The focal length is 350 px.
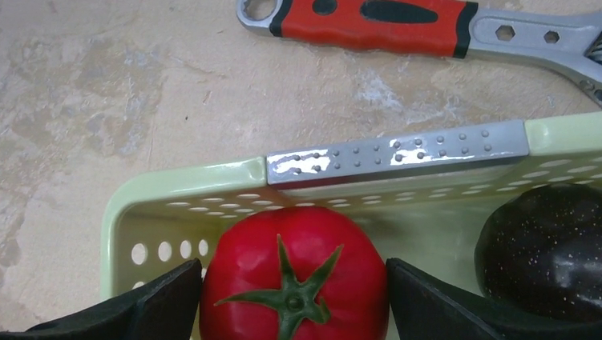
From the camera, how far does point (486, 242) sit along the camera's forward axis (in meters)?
0.142

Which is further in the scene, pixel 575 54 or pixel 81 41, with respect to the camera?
pixel 81 41

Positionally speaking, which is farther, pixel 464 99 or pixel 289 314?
pixel 464 99

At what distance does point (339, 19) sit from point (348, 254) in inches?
5.22

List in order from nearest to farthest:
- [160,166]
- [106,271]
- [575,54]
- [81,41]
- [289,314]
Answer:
[289,314] → [106,271] → [575,54] → [160,166] → [81,41]

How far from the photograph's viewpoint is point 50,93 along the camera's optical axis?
248 mm

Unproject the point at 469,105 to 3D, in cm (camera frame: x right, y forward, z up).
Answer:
(8.9, 18.5, 3.4)

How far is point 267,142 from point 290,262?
0.108m

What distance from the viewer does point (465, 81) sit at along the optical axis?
0.612 feet

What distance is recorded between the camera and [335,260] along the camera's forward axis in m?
0.110

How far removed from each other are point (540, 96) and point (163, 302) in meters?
0.196

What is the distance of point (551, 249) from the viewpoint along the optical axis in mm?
122

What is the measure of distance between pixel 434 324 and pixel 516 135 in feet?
0.209

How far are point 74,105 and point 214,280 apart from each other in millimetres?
198

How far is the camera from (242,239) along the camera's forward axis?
0.397 feet

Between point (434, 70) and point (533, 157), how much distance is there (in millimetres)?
96

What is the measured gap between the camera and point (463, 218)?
18.0cm

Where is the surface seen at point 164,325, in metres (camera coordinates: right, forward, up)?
(-0.038, 0.096, -0.043)

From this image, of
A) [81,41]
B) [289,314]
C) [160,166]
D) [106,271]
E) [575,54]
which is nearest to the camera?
[289,314]

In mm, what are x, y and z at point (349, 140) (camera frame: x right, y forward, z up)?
(27, 198, 17)

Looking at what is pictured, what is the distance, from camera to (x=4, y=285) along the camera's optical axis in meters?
0.245

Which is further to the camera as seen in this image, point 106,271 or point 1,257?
point 1,257

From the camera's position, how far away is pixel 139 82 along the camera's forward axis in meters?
0.232
